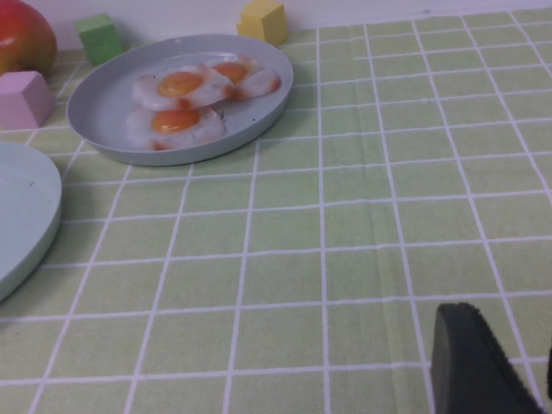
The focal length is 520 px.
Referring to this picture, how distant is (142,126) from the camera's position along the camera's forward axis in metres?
0.427

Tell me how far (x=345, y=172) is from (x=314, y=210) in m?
0.043

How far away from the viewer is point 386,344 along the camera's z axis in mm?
261

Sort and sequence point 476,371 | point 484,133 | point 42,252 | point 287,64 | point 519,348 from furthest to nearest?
point 287,64 → point 484,133 → point 42,252 → point 519,348 → point 476,371

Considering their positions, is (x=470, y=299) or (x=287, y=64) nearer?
(x=470, y=299)

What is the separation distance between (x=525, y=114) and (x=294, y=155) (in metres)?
0.178

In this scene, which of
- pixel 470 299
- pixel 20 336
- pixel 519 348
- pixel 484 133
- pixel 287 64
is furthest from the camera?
pixel 287 64

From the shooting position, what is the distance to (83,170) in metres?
0.404

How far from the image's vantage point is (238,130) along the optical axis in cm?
38.1

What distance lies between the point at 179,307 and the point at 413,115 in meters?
0.233

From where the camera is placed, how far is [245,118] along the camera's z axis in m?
0.426

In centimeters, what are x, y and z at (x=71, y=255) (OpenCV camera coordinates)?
(-12.9, 3.1, 33.9)

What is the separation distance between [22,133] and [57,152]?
53mm

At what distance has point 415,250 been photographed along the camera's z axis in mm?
304

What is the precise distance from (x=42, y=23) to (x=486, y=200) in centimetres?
42.0

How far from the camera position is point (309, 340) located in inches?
10.60

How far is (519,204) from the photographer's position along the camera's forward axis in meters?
0.320

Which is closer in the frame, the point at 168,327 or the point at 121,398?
the point at 121,398

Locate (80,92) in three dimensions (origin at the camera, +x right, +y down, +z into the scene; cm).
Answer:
(-16.6, -9.7, 45.7)

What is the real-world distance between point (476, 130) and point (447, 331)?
0.318 metres

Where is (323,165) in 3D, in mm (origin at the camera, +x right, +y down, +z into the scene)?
(34, -30, 373)

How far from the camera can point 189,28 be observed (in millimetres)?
559

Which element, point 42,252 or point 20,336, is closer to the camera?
point 20,336
